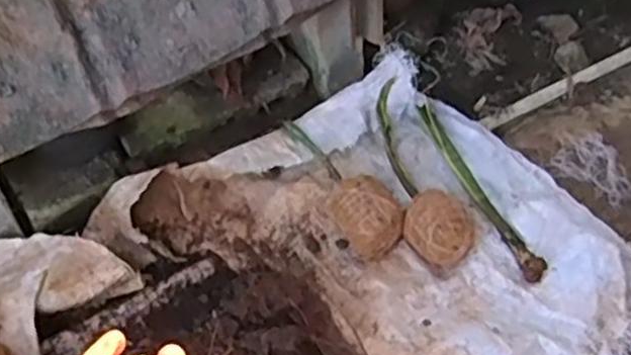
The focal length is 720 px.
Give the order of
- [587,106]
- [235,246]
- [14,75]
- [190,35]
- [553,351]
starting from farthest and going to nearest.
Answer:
[587,106] > [235,246] > [553,351] > [190,35] > [14,75]

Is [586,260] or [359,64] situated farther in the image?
[359,64]

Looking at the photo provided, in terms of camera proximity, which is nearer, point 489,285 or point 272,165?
point 489,285

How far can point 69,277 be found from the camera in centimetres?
84.1

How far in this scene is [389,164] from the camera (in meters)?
0.959

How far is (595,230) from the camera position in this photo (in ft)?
2.861

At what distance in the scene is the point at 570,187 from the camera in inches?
37.54

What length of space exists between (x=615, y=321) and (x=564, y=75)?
1.313 ft

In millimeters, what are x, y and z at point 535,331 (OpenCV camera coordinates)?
(249, 174, 825)

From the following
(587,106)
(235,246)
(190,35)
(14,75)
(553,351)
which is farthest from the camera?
(587,106)

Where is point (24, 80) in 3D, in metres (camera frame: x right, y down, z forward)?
(-0.269, -0.090, 0.667)

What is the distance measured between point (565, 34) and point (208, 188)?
591 mm

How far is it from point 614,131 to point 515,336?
0.356 metres

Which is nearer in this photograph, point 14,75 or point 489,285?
point 14,75

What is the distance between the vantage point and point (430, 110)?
101.5 centimetres

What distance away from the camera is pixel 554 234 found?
887mm

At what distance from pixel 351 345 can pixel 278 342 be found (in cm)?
8.5

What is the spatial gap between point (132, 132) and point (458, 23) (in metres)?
0.531

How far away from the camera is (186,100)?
3.312ft

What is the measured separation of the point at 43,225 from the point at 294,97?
38.1 centimetres

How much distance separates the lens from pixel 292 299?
2.722ft

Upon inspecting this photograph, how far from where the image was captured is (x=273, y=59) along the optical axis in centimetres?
101.0

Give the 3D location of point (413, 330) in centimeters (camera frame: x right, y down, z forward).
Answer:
(10.8, 16.8, 80.0)
